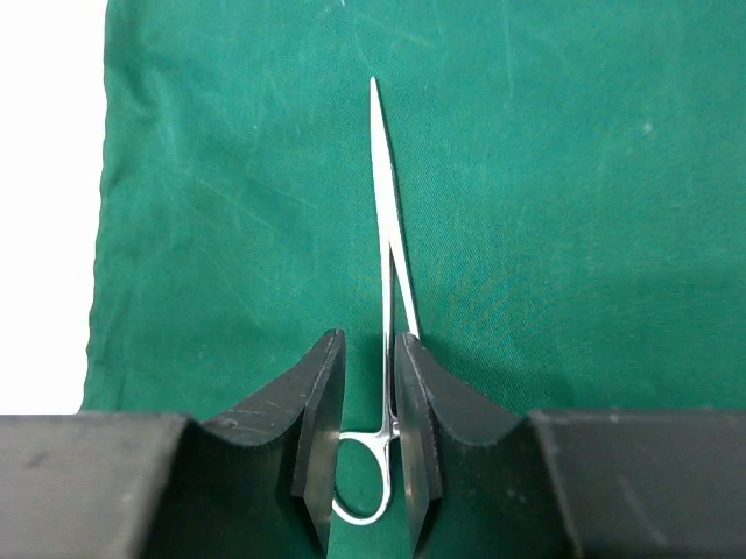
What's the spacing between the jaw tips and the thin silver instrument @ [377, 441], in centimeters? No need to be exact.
4

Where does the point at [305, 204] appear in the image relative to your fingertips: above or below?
above

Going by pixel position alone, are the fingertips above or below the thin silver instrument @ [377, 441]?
above

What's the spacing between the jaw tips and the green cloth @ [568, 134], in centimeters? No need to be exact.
9

